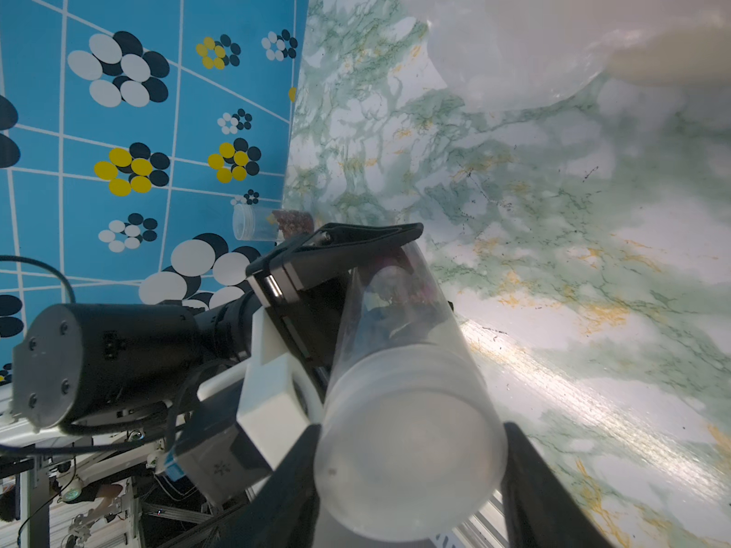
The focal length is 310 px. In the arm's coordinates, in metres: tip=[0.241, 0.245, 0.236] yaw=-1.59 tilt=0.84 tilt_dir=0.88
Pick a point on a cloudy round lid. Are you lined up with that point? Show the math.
Cloudy round lid: pixel (399, 474)
Going straight down, the gripper lands at: (401, 442)
Error right in the picture ≈ 0.008 m
Error up in the picture ≈ -0.001 m
Picture right, in the arm's axes = (cos(yaw), sin(yaw)) = (cos(-1.59), sin(-1.59)) = (-0.019, -1.000)
Picture up, in the arm's axes = (-sin(yaw), cos(yaw)) = (1.000, -0.019)
Move = error right × picture right + error up × picture up = 0.008 × (-0.019, -1.000) + (-0.001) × (1.000, -0.019) = (-0.001, -0.008) m
New position = tip + move = (0.241, 0.245) + (-0.001, -0.008) = (0.240, 0.237) m
Length of the move = √((-0.001)² + (-0.008)²) = 0.008 m
Lined up (within 0.02 m)? 0.008 < 0.02, so yes
